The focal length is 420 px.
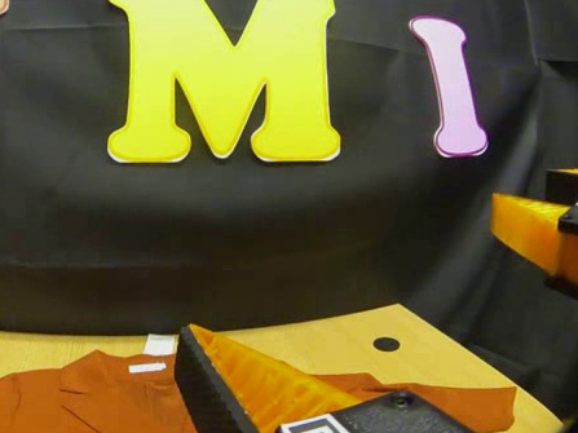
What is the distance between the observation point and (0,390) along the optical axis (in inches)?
15.95

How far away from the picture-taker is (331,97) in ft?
2.142

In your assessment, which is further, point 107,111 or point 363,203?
point 363,203

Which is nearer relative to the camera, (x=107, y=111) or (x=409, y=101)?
(x=107, y=111)

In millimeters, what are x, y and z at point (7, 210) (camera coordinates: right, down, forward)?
(-376, -2, 464)

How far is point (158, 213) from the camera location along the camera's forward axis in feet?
1.844

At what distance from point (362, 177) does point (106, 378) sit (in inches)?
20.56

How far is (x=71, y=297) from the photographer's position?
21.90 inches

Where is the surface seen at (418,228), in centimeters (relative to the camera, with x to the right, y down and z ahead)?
(26.7, 3.3, 80.9)

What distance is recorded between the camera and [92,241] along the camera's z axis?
1.756 feet

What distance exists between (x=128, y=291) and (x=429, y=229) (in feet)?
1.953

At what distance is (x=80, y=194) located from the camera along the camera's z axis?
0.503 metres

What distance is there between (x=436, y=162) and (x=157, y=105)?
0.551m

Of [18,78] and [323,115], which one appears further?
[323,115]

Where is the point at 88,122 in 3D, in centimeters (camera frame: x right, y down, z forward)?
(-26.5, -14.5, 49.3)

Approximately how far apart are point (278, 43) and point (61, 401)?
65.4 cm

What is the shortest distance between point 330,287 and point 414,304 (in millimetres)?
266

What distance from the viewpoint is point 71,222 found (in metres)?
0.512

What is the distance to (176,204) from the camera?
567mm

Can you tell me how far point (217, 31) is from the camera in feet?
1.808

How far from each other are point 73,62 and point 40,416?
54.3 cm
